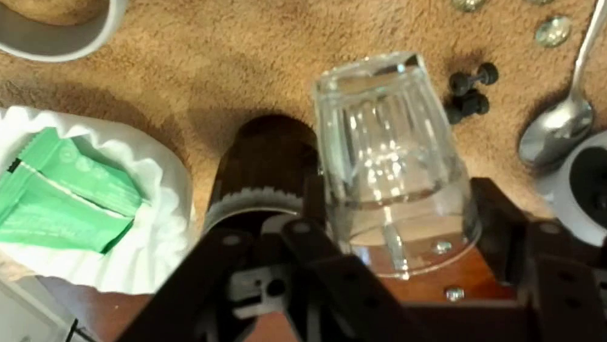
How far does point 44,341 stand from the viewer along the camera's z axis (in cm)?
181.9

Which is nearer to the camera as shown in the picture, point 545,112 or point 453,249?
point 453,249

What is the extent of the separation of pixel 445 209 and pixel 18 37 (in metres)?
0.23

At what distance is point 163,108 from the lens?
27.8cm

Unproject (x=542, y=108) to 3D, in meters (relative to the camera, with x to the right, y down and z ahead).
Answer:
(0.149, -0.039, 0.274)

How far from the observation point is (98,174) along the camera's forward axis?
28.4 centimetres

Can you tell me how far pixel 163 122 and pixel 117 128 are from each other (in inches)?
1.43

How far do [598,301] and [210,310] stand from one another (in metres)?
0.08

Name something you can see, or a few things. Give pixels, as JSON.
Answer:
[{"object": "glass cup", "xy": [392, 160]}]

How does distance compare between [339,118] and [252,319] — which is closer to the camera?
[252,319]

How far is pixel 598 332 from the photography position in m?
0.08

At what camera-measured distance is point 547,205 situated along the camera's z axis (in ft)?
1.09

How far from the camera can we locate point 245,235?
0.12m

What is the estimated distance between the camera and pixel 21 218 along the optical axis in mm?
284

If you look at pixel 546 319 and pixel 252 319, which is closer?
pixel 546 319

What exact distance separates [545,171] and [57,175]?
1.044 ft

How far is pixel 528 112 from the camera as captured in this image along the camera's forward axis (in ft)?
0.90

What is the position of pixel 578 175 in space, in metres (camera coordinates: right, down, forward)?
(0.176, 0.003, 0.282)
